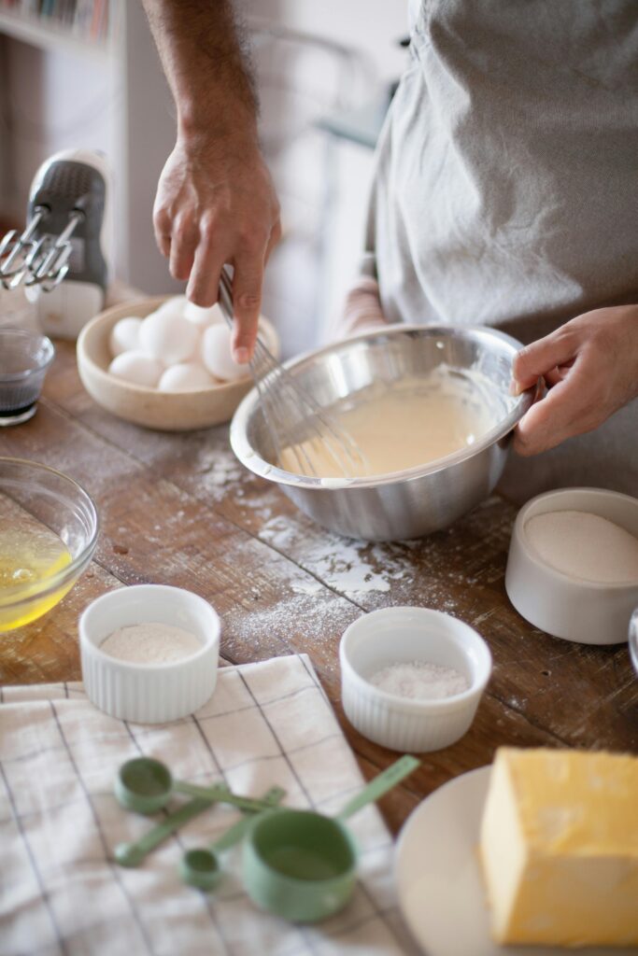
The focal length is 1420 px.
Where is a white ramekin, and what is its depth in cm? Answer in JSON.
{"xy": [411, 647], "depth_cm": 96.2}
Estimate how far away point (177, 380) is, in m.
1.229
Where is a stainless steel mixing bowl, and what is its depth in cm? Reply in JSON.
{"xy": [397, 488], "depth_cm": 100.5}
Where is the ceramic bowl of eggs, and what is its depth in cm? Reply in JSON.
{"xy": [165, 364], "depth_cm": 125.8}
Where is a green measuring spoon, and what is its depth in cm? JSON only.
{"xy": [309, 853], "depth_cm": 83.6}
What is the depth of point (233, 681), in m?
0.953
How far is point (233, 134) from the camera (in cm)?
110.7
